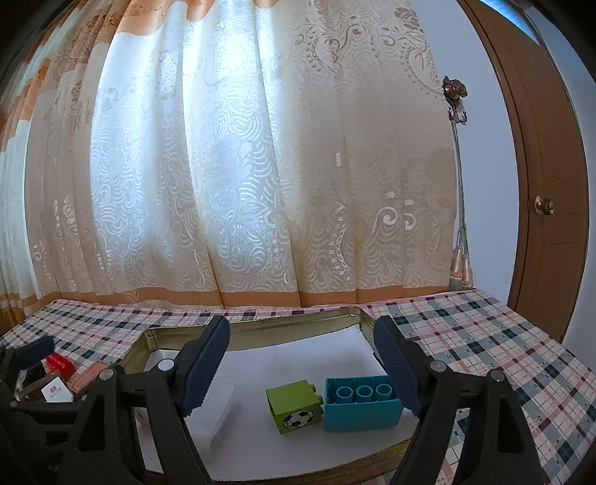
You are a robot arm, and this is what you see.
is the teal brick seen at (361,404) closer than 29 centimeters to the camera Yes.
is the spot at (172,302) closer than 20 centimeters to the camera No.
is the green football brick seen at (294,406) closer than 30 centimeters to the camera Yes.
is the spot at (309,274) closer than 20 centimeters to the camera No.
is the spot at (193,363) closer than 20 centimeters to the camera Yes.
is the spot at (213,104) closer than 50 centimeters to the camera Yes.
